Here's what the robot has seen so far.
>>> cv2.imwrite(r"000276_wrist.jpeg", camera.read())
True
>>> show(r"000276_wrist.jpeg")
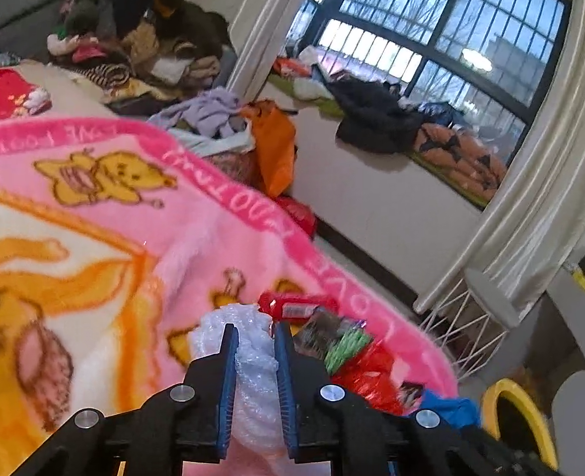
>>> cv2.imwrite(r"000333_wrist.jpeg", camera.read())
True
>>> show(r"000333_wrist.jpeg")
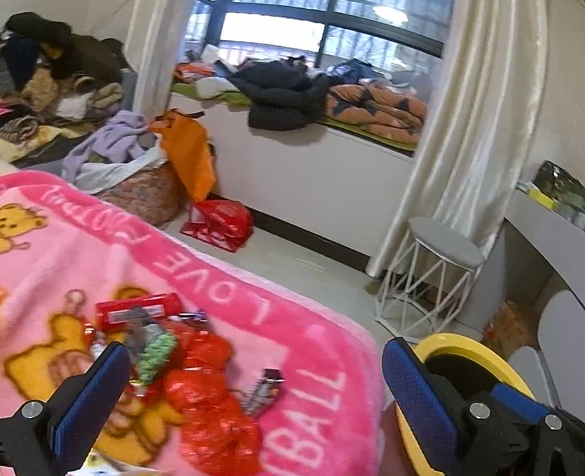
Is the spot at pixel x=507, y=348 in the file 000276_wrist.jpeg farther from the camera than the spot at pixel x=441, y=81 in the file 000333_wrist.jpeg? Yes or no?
yes
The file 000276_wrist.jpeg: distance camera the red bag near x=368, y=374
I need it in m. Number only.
0.25
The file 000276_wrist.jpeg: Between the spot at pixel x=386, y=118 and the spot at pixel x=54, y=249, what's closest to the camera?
spot at pixel x=54, y=249
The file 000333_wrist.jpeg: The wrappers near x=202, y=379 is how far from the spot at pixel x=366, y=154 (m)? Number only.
1.37
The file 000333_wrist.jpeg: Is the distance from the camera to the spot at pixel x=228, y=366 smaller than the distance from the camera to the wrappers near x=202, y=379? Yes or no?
no
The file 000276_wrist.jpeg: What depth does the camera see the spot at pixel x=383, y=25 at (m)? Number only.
1.95
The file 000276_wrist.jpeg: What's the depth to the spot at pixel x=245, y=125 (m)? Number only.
1.44
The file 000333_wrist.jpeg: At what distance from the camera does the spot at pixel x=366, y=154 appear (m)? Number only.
1.41
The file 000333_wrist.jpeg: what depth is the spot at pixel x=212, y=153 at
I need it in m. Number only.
1.67
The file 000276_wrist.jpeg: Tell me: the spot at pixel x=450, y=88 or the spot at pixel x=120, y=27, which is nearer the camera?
spot at pixel x=120, y=27
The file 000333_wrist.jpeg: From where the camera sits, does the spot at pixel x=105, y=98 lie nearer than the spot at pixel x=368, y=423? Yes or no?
no
